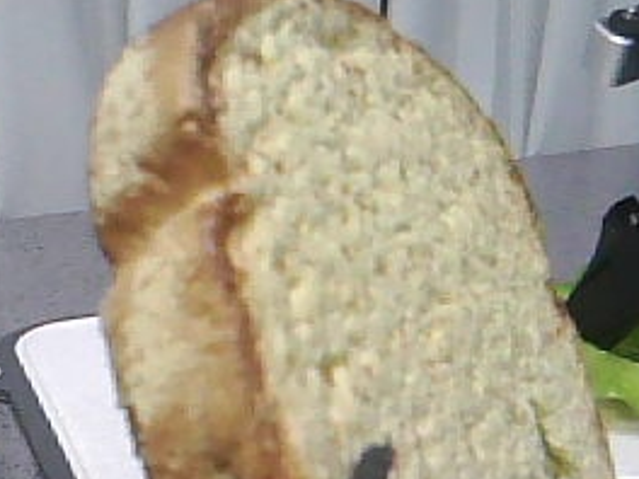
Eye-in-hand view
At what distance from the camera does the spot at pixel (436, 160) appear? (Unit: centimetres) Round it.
From where the picture was taken, the spot at pixel (436, 160) is about 18 centimetres away.
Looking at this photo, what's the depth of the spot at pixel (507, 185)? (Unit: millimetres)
The camera is separated from the spot at pixel (507, 185) by 199 millimetres.
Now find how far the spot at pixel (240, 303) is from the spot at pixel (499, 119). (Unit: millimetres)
The distance of the spot at pixel (499, 119) from the spot at pixel (240, 303) is about 833 millimetres.
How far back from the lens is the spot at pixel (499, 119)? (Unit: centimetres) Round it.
The range from the camera to the spot at pixel (499, 119) is 94 centimetres.
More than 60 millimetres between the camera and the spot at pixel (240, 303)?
Yes
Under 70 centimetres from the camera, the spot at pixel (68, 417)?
Yes
